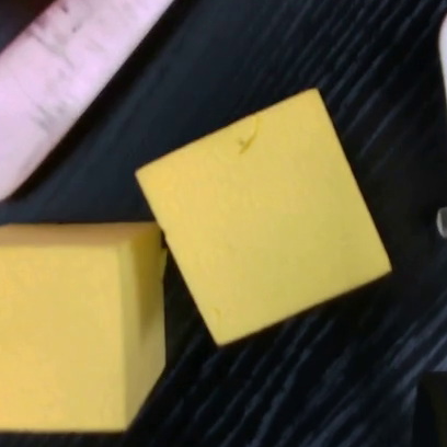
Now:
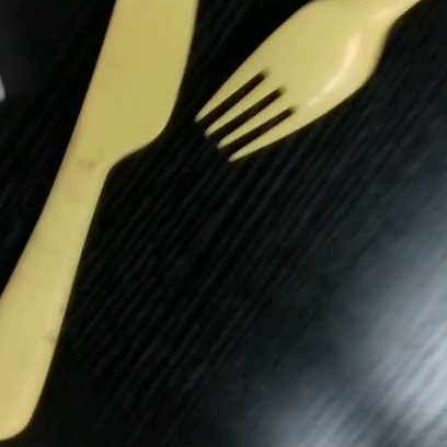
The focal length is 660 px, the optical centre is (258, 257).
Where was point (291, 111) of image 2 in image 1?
out of view
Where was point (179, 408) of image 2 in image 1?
out of view
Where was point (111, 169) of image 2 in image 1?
out of view
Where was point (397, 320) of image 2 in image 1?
out of view
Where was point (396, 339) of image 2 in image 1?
out of view
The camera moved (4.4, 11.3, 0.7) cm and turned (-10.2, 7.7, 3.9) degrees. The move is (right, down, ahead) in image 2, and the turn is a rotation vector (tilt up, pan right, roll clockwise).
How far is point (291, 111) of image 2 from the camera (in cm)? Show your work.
In image 1: out of view, so can't triangulate
Depth by eye: about 18.3 cm
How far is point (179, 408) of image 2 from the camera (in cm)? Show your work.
In image 1: out of view, so can't triangulate
Depth by eye: about 21.3 cm
